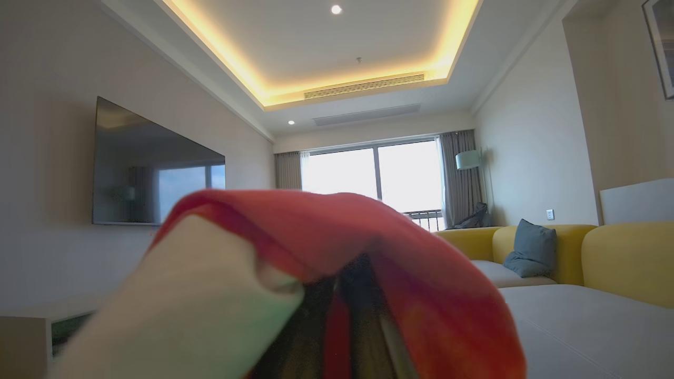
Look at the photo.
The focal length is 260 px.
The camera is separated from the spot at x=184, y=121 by 217 centimeters.
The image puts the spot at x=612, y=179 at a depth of 156 centimeters.
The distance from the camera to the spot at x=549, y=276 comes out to 153 centimeters.
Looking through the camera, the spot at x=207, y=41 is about 214 centimeters away.
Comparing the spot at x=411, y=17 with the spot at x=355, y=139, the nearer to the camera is the spot at x=411, y=17.
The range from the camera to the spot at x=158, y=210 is 175 centimeters.
